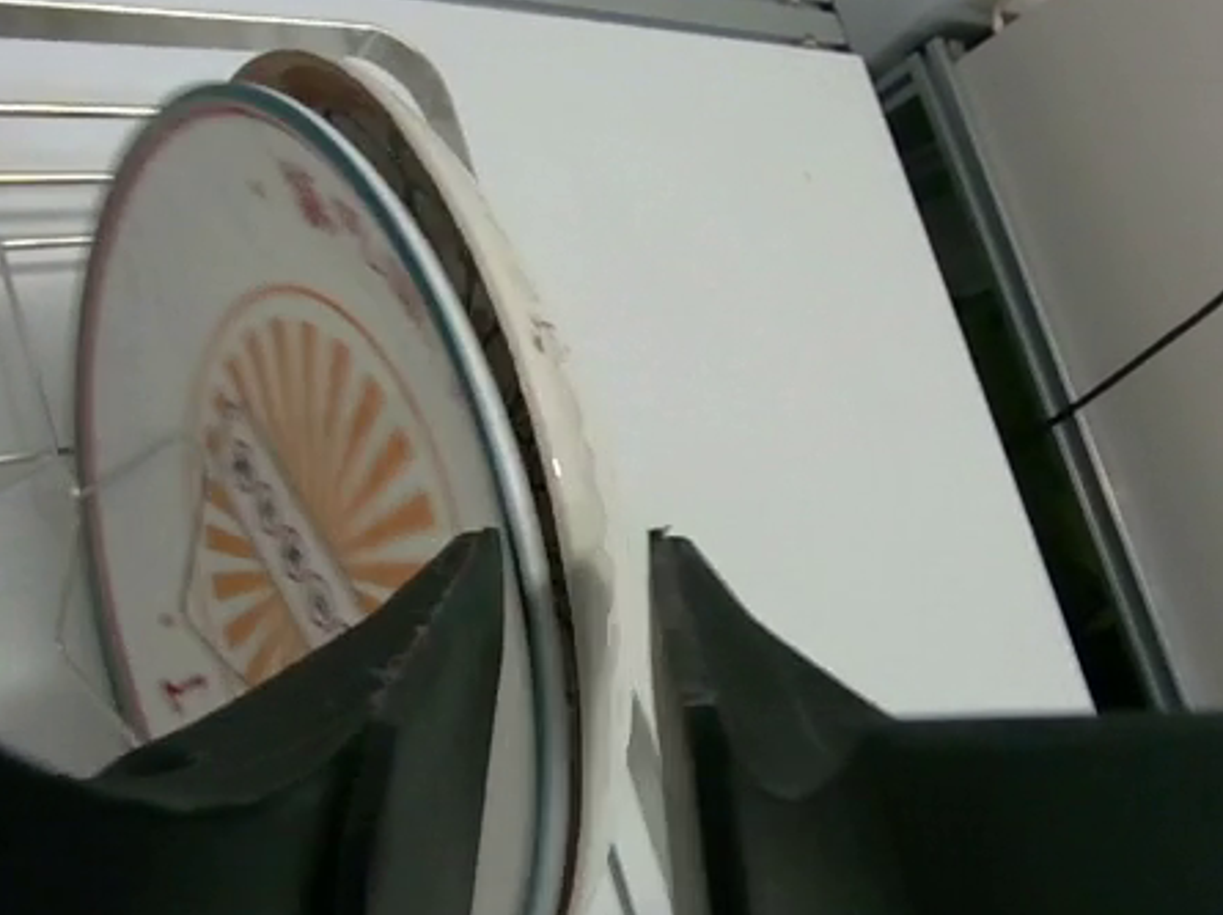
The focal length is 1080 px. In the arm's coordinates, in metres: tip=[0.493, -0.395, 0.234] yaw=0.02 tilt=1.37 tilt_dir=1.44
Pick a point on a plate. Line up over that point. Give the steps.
Plate: pixel (292, 419)
Spot straight below the gripper: (564, 562)
Error right in the picture ≈ -0.016 m
Error up in the picture ≈ 0.048 m
Picture right, in the arm's axes = (cos(yaw), sin(yaw)) = (cos(0.02), sin(0.02)) = (1.000, 0.020)
Picture up, in the arm's axes = (-sin(yaw), cos(yaw)) = (-0.020, 1.000)
Move = error right × picture right + error up × picture up = -0.016 × (1.000, 0.020) + 0.048 × (-0.020, 1.000) = (-0.017, 0.048) m
New position = tip + move = (0.493, -0.395) + (-0.017, 0.048) = (0.476, -0.347) m
Distance to move = √((-0.017)² + 0.048²) = 0.051 m
Lined up before moving (within 0.02 m)? 0.051 ≥ 0.02, so no
